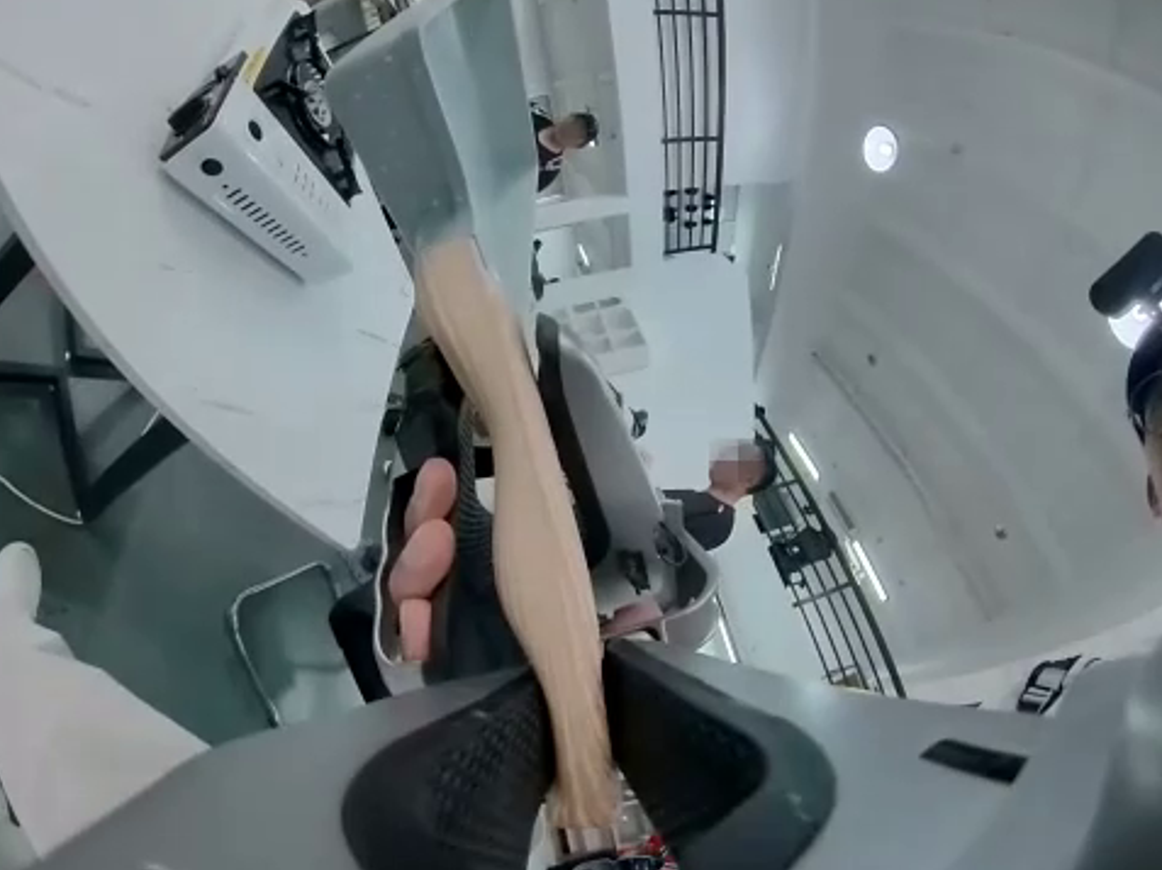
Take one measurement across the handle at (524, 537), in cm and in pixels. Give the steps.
Physical size ≈ 2.3 cm
Edges: (492, 546), (577, 523)
Size in pixels = √((577 - 492)² + (546 - 523)²) = 88 px
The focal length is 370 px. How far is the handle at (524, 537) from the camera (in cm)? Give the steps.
Depth = focal length × physical size / size in pixels = 370 × 2.3 / 88 = 9.7 cm
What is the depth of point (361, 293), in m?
0.562
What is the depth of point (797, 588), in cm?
388.4
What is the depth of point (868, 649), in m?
3.521
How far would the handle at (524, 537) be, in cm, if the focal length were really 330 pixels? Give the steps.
Depth = focal length × physical size / size in pixels = 330 × 2.3 / 88 = 8.6 cm
